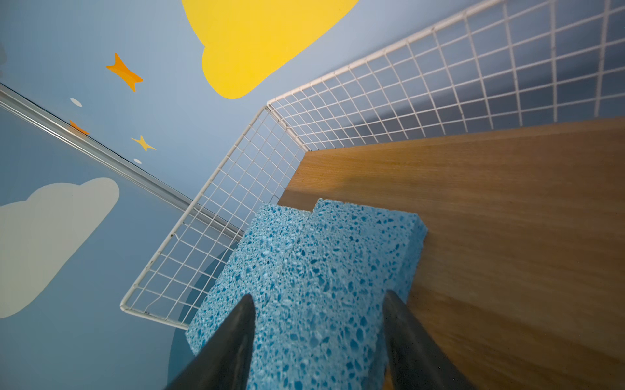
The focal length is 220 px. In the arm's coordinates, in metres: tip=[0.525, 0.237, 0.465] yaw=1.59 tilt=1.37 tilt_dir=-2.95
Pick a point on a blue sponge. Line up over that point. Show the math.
Blue sponge: at (341, 257)
Where the gripper would land: (337, 320)
Gap right in the picture ≈ 0.006 m
Gap up in the picture ≈ 0.030 m
Picture right, in the arm's axes = (cos(yaw), sin(yaw)) = (cos(1.59), sin(1.59)) = (-0.019, 1.000)
Picture up, in the arm's axes = (-sin(yaw), cos(yaw)) = (-1.000, -0.019)
Move = gap right × picture right + gap up × picture up = 0.006 × (-0.019, 1.000) + 0.030 × (-1.000, -0.019) = (-0.030, 0.005) m
New position = tip + move = (0.525, 0.237) + (-0.030, 0.005) = (0.495, 0.242) m
Distance to move = √((-0.030)² + 0.005²) = 0.030 m
Lined up already (within 0.02 m)? 0.030 ≥ 0.02, so no
